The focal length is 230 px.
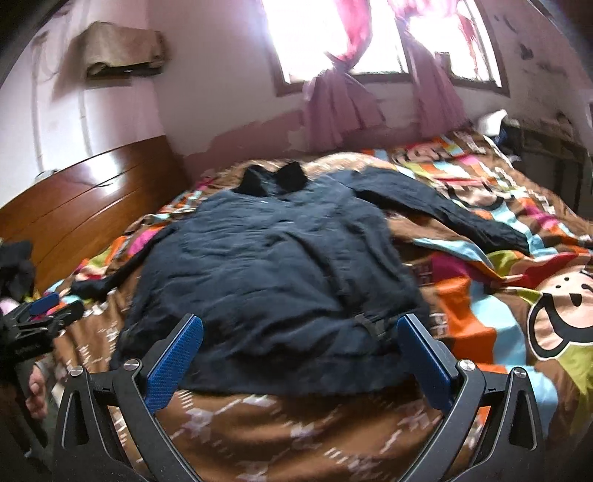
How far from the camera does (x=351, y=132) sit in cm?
133.8

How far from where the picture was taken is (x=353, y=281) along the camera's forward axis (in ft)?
0.948

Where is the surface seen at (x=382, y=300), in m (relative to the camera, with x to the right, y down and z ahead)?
(0.099, 0.061, 0.254)

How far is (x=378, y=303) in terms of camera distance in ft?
0.826

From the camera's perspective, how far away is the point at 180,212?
2.783 ft

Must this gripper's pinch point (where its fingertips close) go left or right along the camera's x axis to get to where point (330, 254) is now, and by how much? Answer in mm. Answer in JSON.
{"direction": "right", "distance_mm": 46}

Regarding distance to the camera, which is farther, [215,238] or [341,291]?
[215,238]

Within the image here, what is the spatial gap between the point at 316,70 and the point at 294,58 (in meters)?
0.179

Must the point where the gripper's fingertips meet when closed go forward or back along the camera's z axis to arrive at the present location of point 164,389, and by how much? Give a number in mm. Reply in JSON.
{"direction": "back", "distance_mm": 61}

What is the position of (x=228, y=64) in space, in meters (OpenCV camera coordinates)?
(-0.511, -1.350, 1.188)

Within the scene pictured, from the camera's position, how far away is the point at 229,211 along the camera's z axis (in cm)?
60.3

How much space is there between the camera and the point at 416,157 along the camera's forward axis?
3.475ft

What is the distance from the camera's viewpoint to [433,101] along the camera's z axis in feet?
3.502

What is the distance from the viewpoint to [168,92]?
1296mm

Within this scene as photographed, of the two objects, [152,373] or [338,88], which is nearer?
[152,373]

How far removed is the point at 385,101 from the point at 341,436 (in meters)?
1.649

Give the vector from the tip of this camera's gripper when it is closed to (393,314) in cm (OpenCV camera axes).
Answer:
(10.3, 3.6, 10.0)

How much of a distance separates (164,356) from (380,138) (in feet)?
5.240

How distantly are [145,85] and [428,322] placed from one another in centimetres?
215.6

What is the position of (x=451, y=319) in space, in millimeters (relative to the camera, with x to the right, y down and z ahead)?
(183, 84, 220)

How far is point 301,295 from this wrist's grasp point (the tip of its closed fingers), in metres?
0.144

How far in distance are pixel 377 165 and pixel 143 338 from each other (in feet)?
2.587

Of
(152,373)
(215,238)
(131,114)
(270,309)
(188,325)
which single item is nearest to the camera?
(152,373)

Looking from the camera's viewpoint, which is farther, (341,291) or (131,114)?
(131,114)

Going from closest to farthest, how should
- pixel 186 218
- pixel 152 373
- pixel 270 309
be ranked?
pixel 152 373 < pixel 270 309 < pixel 186 218

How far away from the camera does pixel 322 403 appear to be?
0.180 metres

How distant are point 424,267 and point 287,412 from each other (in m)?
0.267
